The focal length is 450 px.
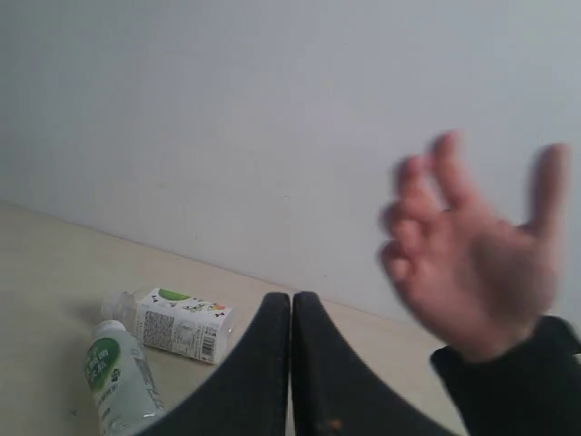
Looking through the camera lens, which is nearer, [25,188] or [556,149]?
[556,149]

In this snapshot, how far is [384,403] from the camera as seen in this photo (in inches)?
2.72

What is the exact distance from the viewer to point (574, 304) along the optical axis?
67.0 cm

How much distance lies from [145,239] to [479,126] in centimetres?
63.5

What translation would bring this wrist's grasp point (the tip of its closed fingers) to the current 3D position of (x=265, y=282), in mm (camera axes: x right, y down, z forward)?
(-43, 120, 701)

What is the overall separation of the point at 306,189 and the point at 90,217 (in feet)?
1.537

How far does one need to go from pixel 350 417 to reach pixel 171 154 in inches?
31.17

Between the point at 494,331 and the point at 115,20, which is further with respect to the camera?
the point at 115,20

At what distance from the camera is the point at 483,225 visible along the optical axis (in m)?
0.271

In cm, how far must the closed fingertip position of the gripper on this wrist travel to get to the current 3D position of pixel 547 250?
19.2

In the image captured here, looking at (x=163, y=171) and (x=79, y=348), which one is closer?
(x=79, y=348)

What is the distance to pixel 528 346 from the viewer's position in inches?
10.50

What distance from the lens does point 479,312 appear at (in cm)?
27.0

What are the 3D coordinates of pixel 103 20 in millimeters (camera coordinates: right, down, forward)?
(-320, -311, 781)

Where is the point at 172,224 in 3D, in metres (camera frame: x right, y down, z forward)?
(-0.223, 0.047, 0.859)

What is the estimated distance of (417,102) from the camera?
2.153 ft

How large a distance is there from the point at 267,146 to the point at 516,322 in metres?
0.542

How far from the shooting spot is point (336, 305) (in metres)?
0.781

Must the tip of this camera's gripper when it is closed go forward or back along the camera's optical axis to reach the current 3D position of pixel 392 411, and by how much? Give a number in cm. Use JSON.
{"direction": "back", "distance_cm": 5.4}

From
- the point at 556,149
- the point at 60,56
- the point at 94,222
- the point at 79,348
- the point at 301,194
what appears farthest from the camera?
the point at 94,222

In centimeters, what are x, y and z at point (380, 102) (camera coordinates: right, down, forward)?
(13.7, -14.7, 67.2)

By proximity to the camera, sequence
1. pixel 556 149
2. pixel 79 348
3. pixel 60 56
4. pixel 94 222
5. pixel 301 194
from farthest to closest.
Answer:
pixel 94 222 > pixel 60 56 > pixel 301 194 > pixel 79 348 > pixel 556 149

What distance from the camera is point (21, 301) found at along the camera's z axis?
64.9 cm

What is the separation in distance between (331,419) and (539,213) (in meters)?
0.234

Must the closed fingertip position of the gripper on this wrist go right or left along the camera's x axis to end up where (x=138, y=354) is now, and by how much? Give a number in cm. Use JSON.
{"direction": "left", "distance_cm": 16.3}

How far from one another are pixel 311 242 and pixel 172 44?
40.8 cm

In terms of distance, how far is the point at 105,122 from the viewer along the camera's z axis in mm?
840
